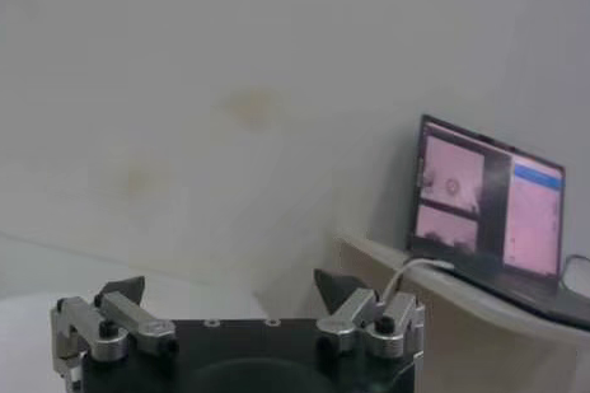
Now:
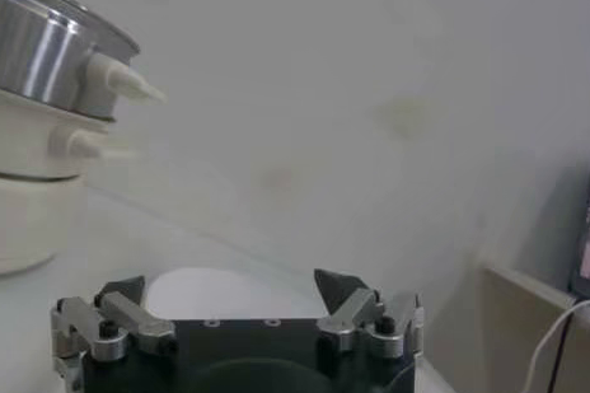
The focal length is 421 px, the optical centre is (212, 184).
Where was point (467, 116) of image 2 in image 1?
[308, 99]
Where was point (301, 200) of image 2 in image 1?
[160, 200]
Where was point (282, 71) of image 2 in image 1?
[122, 71]
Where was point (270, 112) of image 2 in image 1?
[114, 114]
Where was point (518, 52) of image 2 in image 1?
[345, 35]
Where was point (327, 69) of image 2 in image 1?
[167, 64]
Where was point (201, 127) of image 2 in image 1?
[42, 138]
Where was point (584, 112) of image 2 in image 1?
[407, 86]
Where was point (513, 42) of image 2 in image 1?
[339, 26]
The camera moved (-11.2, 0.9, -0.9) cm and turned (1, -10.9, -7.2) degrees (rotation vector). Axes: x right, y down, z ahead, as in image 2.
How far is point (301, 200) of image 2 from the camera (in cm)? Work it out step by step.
In image 1: (160, 200)
Lens distortion: small
With the camera's turn undone = (160, 200) rotated by (-1, 10.9, 7.2) degrees = (238, 206)
Disparity in x = 238 - 301 = -63 px
Pixels from centre = 238 - 212 = 26 px
Depth = (focal length * move right - pixels from centre * move ahead) / disparity = (421 * (-11.2) - 26 * (-0.9)) / (-63) = (-4715.2 - (-23.4)) / (-63) = -4691.8 / (-63) = 74.5 cm
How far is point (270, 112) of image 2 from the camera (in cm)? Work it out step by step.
In image 1: (114, 114)
Lens distortion: small
With the camera's turn undone = (114, 114) rotated by (-1, 10.9, 7.2) degrees = (205, 117)
Disparity in x = 205 - 270 = -65 px
Pixels from centre = 205 - 212 = -7 px
Depth = (focal length * move right - pixels from centre * move ahead) / disparity = (421 * (-11.2) - (-7) * (-0.9)) / (-65) = (-4715.2 - 6.3) / (-65) = -4721.5 / (-65) = 72.6 cm
